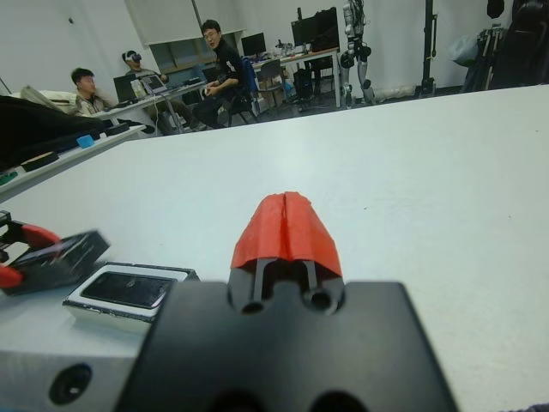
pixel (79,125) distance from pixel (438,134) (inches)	49
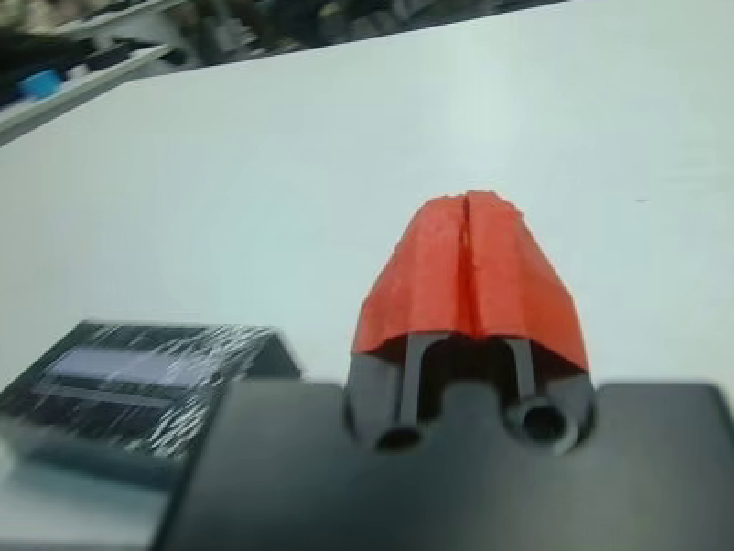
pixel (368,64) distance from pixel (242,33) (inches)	107
